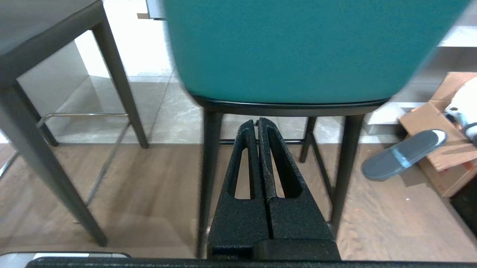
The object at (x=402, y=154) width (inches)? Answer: 3.9 inches.
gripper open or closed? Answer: Closed, fingertips together.
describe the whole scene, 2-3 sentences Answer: A low view across a brownish floor, with a teal seat on dark legs in the middle and grey metal legs on the left. On the right there's a cardboard box with some items in it and a blue-grey, rounded flat object in front of it. A black two-finger gripper comes in from the bottom edge.
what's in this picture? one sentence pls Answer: A black gripper points toward a teal seat on dark legs, with a grey table or stool frame on the left and an open cardboard box on the right.
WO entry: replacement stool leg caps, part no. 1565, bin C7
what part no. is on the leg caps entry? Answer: The part number is 1565.
